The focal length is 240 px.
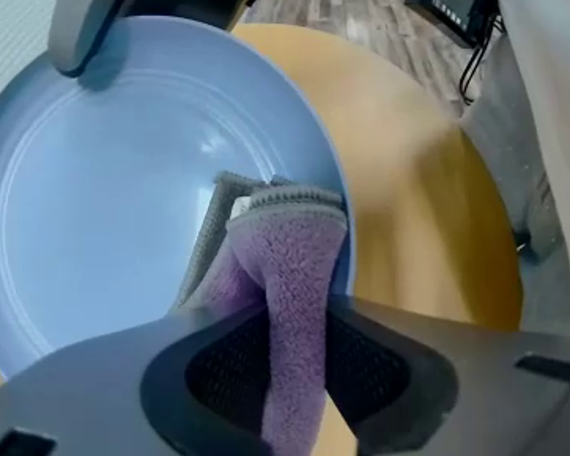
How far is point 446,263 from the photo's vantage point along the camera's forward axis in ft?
0.646

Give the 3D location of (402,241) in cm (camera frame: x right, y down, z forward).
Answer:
(10.8, 1.5, 21.0)

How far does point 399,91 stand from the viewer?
0.244m

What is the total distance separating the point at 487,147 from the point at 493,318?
16.5cm

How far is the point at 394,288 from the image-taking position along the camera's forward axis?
202 millimetres

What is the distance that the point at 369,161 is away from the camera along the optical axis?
233mm

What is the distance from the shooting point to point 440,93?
1.013m

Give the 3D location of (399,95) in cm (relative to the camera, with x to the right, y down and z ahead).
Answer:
(14.3, -15.9, 24.4)

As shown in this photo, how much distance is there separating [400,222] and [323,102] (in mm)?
168

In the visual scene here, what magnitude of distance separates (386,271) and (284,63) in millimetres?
301

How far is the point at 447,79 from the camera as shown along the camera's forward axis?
1.022 metres

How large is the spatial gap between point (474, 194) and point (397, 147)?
3.75 inches

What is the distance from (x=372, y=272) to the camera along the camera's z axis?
210 mm

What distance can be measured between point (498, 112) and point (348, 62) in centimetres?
20.6

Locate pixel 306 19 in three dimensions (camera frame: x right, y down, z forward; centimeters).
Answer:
(16.2, -158.2, 137.4)

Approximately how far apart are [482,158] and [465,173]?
0.093 feet

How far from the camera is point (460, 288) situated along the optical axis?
0.620 ft

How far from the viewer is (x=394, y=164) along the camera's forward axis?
0.227 meters
